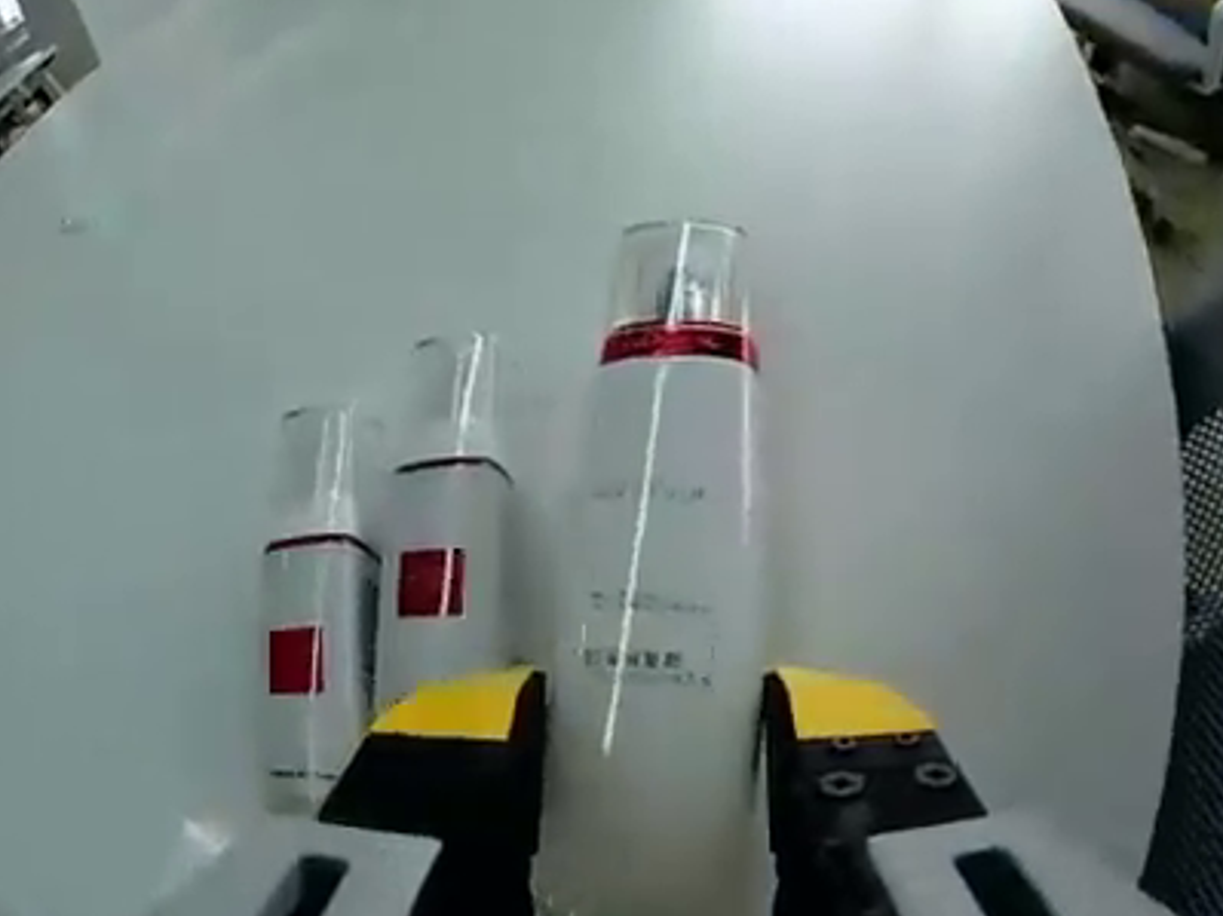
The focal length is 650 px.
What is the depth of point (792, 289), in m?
0.206
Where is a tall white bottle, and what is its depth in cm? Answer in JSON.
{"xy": [663, 611], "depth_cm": 10.7}
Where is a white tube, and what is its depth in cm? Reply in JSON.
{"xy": [452, 482], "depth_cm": 14.2}
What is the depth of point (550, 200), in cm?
24.4
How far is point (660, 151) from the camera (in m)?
0.259
